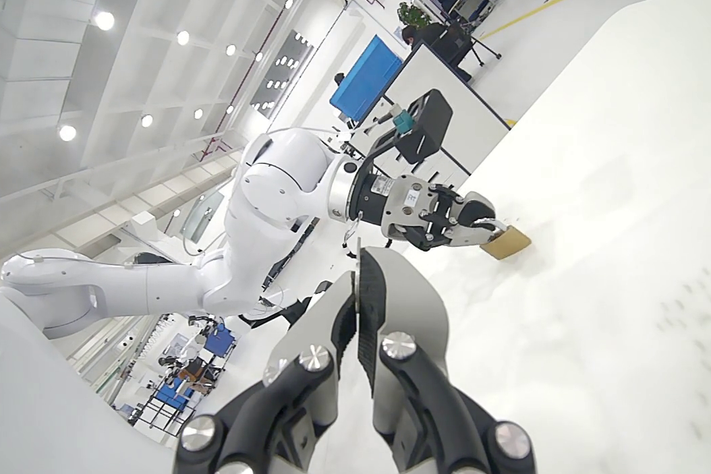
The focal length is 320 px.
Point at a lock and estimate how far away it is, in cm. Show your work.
Position in the image: (510, 241)
Endpoints: (491, 255), (522, 233)
Size in the image = √((522 − 491)² + (255 − 233)²) = 38 px
True size ≈ 4.0 cm
Depth = focal length × true size / size in the image = 320 × 4.0 / 38 = 33.7 cm
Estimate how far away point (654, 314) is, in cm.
20.3
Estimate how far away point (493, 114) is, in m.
1.902
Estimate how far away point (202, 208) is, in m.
6.151
